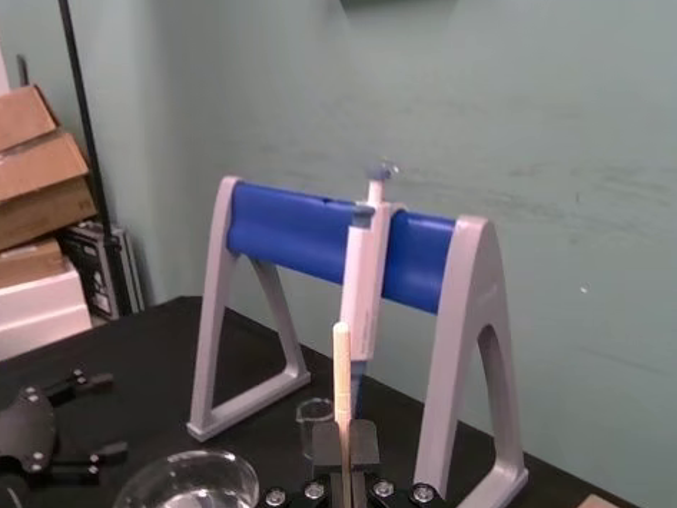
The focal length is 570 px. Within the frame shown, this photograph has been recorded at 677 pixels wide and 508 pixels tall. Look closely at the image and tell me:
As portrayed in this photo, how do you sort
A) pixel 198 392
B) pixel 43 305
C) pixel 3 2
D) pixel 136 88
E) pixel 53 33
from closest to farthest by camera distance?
pixel 198 392 < pixel 136 88 < pixel 43 305 < pixel 53 33 < pixel 3 2

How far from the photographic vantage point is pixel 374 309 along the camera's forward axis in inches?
16.96

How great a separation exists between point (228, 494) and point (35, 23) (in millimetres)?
2136

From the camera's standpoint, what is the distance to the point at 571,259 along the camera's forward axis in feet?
2.516

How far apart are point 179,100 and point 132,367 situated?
83.0cm

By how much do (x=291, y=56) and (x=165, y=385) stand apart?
646 millimetres

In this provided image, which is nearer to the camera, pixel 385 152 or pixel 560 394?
pixel 560 394

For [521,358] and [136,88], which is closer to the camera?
[521,358]

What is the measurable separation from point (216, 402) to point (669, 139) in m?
0.605

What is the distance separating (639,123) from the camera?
65.9 cm

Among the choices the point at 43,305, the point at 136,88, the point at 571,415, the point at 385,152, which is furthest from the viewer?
the point at 43,305

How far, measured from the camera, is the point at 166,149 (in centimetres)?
150.5

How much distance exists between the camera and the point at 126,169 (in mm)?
1728

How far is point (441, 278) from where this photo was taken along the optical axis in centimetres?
40.8

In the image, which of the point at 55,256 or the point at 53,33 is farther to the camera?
the point at 53,33

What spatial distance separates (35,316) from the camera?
66.83 inches

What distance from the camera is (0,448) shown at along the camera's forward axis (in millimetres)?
433

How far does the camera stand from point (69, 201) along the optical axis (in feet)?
5.940

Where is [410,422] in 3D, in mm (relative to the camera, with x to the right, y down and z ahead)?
(77, 184, 624)

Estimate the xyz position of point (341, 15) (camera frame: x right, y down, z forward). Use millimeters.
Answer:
(4, -400, 928)

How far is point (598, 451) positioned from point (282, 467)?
1.643 ft

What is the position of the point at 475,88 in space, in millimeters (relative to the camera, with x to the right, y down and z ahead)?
(192, -234, 792)

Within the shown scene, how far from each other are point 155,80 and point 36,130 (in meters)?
0.537
